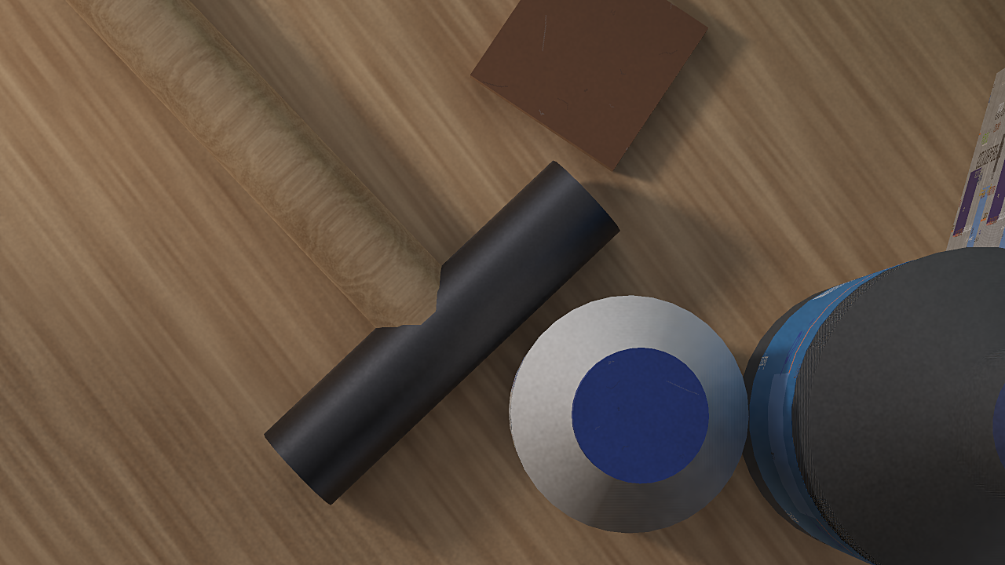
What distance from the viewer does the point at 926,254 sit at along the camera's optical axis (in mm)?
813

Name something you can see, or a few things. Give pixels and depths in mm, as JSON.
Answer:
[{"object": "bottle", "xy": [629, 413], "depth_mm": 638}]

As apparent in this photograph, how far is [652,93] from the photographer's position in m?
0.808

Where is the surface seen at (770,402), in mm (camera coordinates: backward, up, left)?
(-713, -30, -66)

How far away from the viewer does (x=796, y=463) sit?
66.1 cm

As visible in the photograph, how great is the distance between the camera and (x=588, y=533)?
81.0 centimetres

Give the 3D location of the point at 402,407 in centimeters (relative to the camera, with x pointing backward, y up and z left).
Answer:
(-78.7, -3.4, 2.7)

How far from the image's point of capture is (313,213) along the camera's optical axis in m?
0.788

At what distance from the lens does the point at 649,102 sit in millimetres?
808

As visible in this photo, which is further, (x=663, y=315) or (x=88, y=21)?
(x=88, y=21)

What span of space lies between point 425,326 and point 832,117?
0.131m

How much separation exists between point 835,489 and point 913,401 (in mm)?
41

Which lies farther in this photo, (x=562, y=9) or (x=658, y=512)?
(x=562, y=9)

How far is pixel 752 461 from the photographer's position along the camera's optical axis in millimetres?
785

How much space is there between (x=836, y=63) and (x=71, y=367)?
231 mm

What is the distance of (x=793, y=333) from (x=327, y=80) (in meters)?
0.170

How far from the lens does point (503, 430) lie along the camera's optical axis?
81.1cm

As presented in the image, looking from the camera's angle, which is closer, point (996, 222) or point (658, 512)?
point (658, 512)
